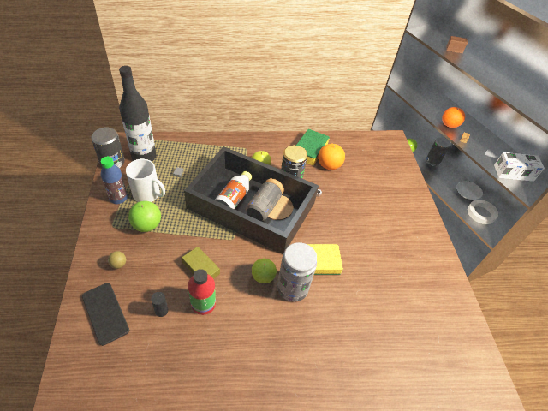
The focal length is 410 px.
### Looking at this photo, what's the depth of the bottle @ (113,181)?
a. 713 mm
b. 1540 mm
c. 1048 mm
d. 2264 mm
c. 1048 mm

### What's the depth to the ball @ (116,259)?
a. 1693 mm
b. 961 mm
b. 961 mm

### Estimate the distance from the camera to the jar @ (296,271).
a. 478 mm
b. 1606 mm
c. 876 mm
c. 876 mm

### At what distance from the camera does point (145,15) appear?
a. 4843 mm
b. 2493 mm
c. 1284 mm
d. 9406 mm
c. 1284 mm

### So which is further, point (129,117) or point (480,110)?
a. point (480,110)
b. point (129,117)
a. point (480,110)

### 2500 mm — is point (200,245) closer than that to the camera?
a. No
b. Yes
b. Yes

